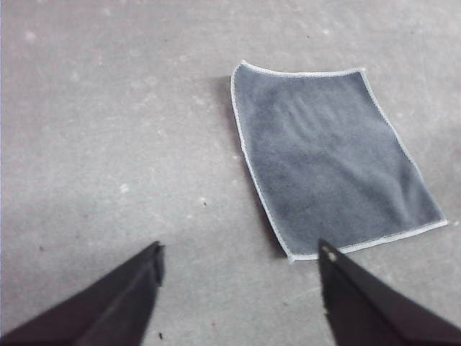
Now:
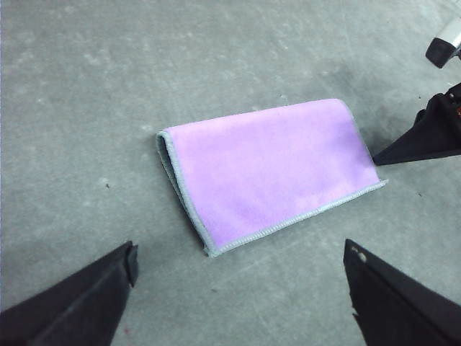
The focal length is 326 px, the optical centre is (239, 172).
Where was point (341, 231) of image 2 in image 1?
[406, 268]
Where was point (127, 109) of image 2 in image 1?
[223, 141]
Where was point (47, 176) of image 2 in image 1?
[161, 192]
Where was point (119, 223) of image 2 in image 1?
[212, 235]
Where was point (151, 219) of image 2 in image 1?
[237, 235]
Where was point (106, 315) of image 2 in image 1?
on the gripper
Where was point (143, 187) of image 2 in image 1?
[232, 207]
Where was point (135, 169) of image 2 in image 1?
[226, 191]
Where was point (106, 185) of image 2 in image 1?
[204, 203]
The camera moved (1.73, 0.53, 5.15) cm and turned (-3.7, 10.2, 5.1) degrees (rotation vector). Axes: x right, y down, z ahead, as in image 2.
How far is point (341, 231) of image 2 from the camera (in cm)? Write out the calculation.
In image 1: (406, 268)
Lens distortion: small
With the camera's turn undone = (406, 268) rotated by (3.7, -10.2, -5.1) degrees = (343, 228)
Disparity in y = 228 − 231 = -3 px, too small to triangulate
Depth ≈ 33.2 cm
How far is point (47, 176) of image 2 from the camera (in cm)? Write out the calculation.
In image 1: (161, 192)
Lens distortion: small
With the camera's turn undone = (161, 192) rotated by (3.7, -10.2, -5.1) degrees = (98, 181)
Disparity in x = 98 − 47 = 51 px
Pixels from centre = 98 − 239 = -141 px
Depth = (focal length × move right − pixels from centre × move ahead) ÷ disparity = (326 × 1.73 − (-141) × 5.15) ÷ 51 = (563.98 − (-726.15)) ÷ 51 = 1290.13 ÷ 51 = 25.3 cm
